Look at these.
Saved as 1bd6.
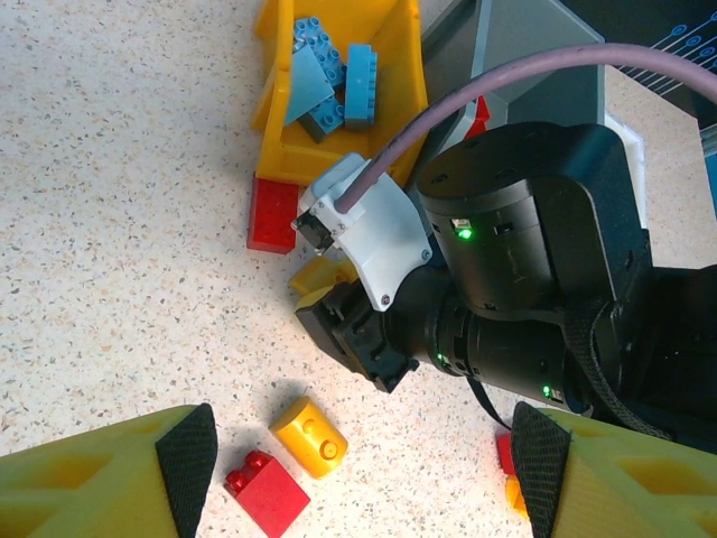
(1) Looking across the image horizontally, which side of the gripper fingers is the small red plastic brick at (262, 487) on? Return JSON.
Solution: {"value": "left"}
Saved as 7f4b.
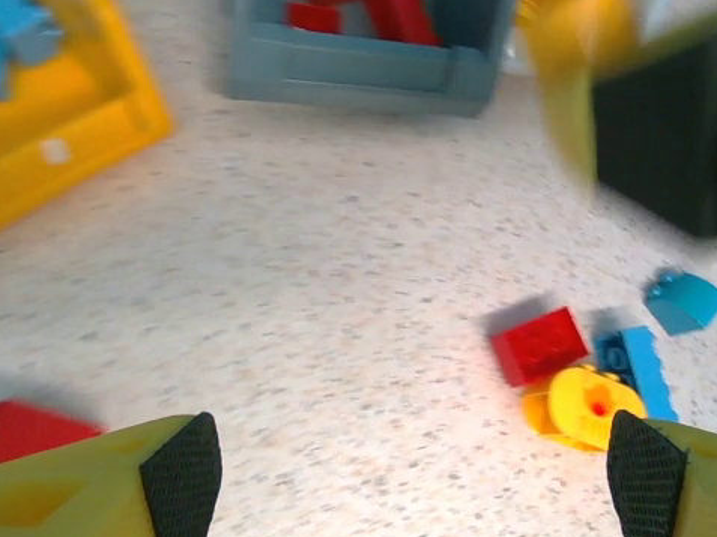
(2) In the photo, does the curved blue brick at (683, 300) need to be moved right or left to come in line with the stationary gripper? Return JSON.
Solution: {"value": "left"}
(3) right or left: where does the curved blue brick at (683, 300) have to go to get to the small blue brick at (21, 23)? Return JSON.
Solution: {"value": "left"}
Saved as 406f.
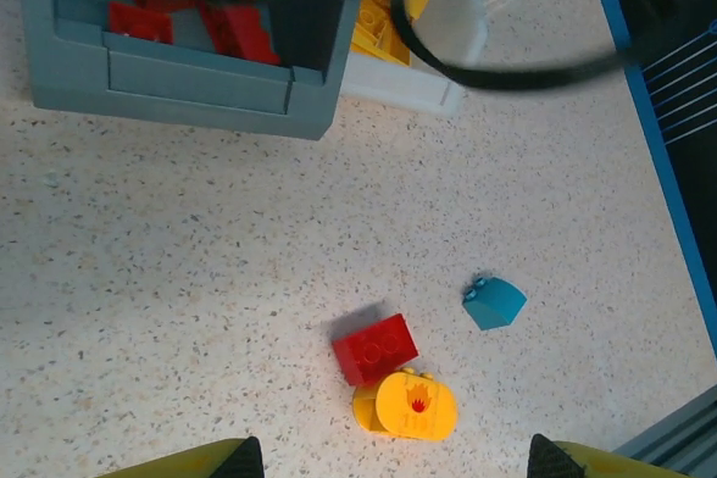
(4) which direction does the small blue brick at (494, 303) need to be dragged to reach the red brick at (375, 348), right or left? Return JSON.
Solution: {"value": "left"}
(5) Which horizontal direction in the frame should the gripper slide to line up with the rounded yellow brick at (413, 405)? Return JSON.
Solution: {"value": "right"}
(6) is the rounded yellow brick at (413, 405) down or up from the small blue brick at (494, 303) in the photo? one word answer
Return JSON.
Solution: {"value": "down"}
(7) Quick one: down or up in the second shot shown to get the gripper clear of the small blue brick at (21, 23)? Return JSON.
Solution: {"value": "down"}
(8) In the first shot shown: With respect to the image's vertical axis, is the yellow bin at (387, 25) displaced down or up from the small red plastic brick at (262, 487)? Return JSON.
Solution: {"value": "up"}
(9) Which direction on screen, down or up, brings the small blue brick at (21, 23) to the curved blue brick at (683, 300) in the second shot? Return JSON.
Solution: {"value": "down"}
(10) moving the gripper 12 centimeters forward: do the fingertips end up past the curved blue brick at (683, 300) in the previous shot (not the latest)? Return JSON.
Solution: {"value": false}
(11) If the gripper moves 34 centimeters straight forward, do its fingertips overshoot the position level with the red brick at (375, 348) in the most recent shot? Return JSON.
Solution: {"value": true}
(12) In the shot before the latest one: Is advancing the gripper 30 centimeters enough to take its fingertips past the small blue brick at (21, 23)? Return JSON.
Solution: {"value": true}
